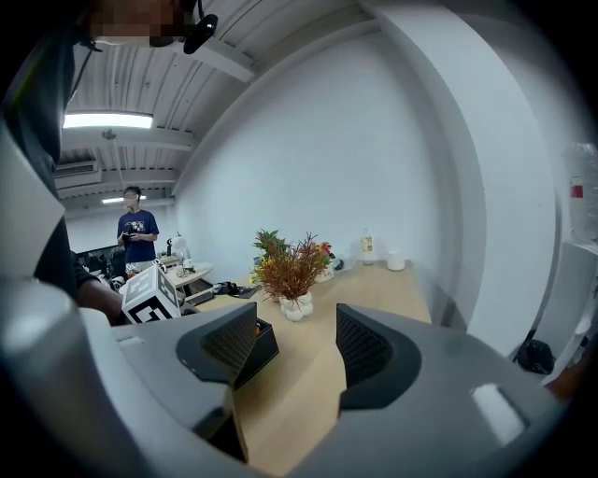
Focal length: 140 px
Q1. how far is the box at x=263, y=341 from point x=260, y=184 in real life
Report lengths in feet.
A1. Approx. 4.2 feet.

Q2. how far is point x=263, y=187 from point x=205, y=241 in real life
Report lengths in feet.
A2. Approx. 5.6 feet.

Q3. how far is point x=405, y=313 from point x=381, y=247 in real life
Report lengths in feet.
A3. Approx. 1.7 feet.

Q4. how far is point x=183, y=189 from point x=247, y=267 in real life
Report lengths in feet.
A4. Approx. 8.7 feet.

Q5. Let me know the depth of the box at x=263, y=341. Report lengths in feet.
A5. Approx. 0.8 feet.

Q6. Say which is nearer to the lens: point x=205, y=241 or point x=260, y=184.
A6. Point x=260, y=184.

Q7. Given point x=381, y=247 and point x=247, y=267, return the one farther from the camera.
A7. Point x=247, y=267.

